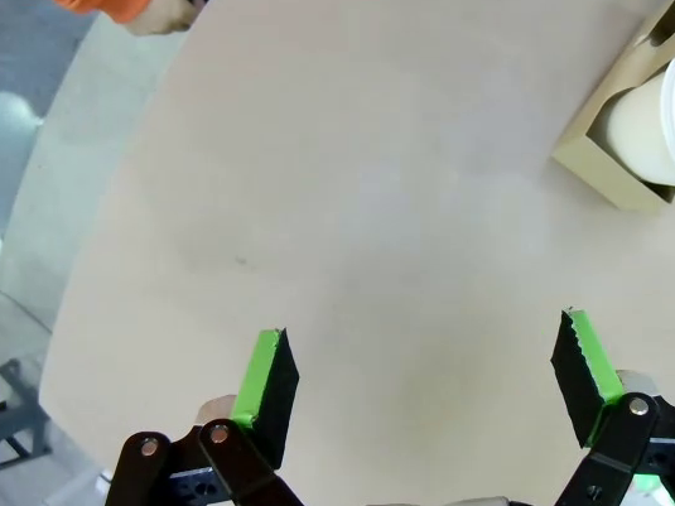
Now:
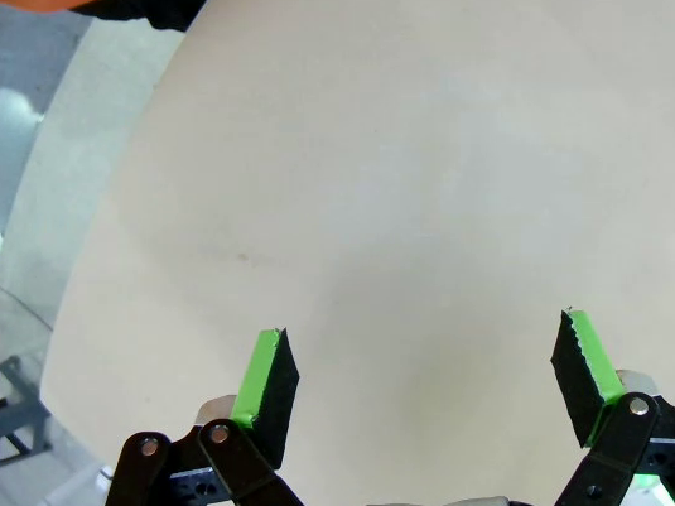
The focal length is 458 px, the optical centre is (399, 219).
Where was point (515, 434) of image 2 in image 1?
[513, 439]
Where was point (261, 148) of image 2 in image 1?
[260, 152]
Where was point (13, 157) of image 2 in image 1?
[13, 160]
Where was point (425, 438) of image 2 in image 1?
[424, 442]
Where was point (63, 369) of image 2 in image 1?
[62, 372]
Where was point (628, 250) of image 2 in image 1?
[627, 254]
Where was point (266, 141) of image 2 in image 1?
[265, 146]
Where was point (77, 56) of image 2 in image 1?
[77, 59]
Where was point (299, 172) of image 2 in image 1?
[297, 176]
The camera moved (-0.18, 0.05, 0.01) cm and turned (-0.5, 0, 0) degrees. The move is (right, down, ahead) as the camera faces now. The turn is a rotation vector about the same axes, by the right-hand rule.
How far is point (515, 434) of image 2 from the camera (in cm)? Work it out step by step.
Same point in image 1: (513, 439)
Lens distortion: too large to triangulate
Depth by eye ~ 38.1 cm
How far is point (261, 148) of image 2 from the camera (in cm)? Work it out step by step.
Same point in image 1: (260, 152)
Lens distortion: small
With the camera's turn undone = (260, 152) rotated by (0.5, 0, 0) degrees = (260, 148)
Shift in x = 260 - 261 = -1 px, too small to triangulate
Depth by eye ~ 39.5 cm
